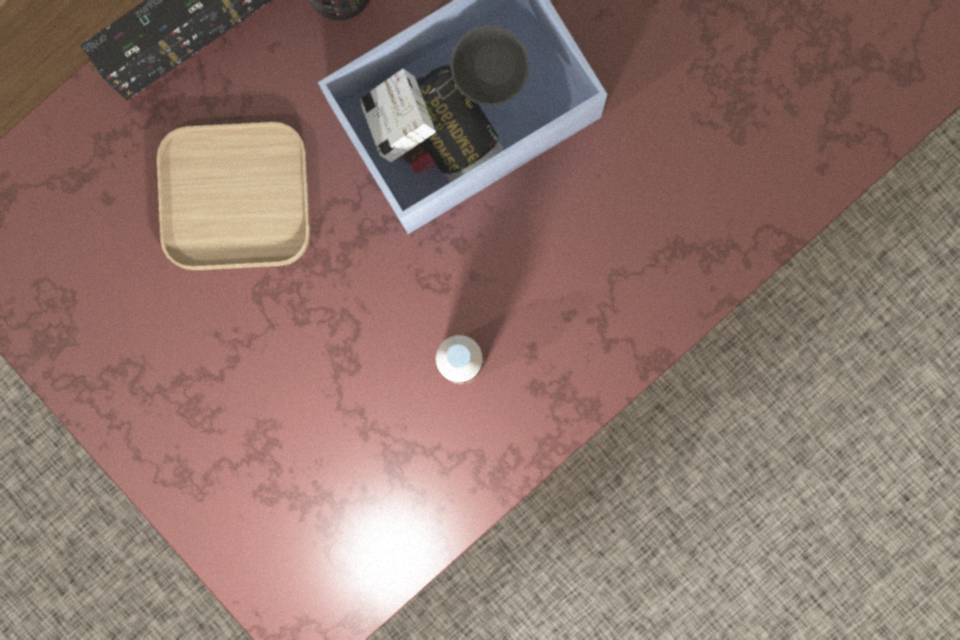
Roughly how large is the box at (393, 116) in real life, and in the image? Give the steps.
Actual span ≈ 7.9 cm
Edges: (369, 126), (424, 104)
Span in the image = √((424 - 369)² + (126 - 104)²) = 59 px
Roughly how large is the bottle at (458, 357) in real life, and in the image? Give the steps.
Actual span ≈ 6.3 cm
Edges: (449, 338), (470, 381)
Span in the image = √((470 - 449)² + (381 - 338)²) = 48 px
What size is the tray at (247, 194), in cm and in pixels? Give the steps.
Actual span ≈ 19.7 cm
Edges: (159, 199), (307, 192)
Span in the image = √((307 - 159)² + (199 - 192)²) = 148 px
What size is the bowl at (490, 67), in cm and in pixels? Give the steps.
Actual span ≈ 10.1 cm
Edges: (490, 25), (490, 105)
Span in the image = 105 - 25 = 80 px
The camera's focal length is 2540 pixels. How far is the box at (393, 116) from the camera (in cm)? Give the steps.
Depth = focal length × actual span / span in the image = 2540 × 7.9 / 59 = 340.1 cm
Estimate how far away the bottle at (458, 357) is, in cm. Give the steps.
Depth = focal length × actual span / span in the image = 2540 × 6.3 / 48 = 333.4 cm
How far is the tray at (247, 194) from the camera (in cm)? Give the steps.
Depth = focal length × actual span / span in the image = 2540 × 19.7 / 148 = 338.1 cm
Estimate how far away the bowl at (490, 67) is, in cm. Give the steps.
Depth = focal length × actual span / span in the image = 2540 × 10.1 / 80 = 320.7 cm
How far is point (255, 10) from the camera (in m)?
3.39
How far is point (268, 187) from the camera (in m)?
3.38
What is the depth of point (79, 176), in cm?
339.0
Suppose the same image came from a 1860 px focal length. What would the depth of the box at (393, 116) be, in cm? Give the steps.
Depth = focal length × actual span / span in the image = 1860 × 7.9 / 59 = 249.1 cm
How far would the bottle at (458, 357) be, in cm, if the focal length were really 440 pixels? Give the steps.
Depth = focal length × actual span / span in the image = 440 × 6.3 / 48 = 57.8 cm
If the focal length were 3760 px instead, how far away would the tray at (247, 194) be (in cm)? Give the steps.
Depth = focal length × actual span / span in the image = 3760 × 19.7 / 148 = 500.5 cm
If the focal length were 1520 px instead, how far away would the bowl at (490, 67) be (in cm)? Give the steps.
Depth = focal length × actual span / span in the image = 1520 × 10.1 / 80 = 191.9 cm
